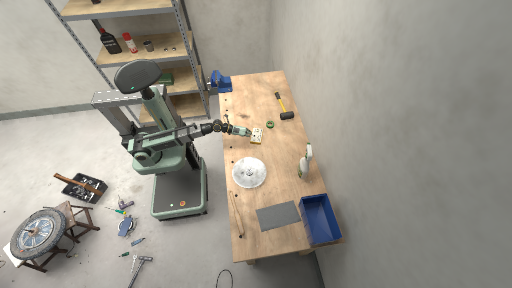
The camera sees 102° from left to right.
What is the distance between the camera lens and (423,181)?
0.61 m

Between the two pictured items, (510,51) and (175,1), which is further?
(175,1)

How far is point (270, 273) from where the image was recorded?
1.82 metres

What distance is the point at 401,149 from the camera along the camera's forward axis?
676 millimetres

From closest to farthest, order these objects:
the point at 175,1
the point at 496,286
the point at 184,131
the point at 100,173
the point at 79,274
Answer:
the point at 496,286, the point at 184,131, the point at 175,1, the point at 79,274, the point at 100,173

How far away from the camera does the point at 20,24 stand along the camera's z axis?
1979mm

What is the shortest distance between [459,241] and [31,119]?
14.016 feet

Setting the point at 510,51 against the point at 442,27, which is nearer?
the point at 510,51

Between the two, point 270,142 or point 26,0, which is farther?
point 26,0

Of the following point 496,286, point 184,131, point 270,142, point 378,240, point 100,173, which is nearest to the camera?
point 496,286

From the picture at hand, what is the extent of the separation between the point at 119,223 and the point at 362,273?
6.911 ft

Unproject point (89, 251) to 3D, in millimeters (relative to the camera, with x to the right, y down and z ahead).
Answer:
(-1536, 992, 1934)

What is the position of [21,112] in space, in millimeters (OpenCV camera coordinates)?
(-3103, -417, 2774)

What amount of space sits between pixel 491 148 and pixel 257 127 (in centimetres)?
126.3

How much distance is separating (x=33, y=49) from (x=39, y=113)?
1064 millimetres

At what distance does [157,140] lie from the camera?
132.7cm

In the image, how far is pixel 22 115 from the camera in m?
2.81

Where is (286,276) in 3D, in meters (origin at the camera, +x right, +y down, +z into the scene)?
(0.263, 1.142, 1.807)

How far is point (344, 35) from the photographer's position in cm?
90.9

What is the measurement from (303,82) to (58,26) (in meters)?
2.43

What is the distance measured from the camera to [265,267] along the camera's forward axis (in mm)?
1846

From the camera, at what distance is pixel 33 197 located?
2228 mm

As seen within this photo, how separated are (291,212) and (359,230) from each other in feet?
1.21
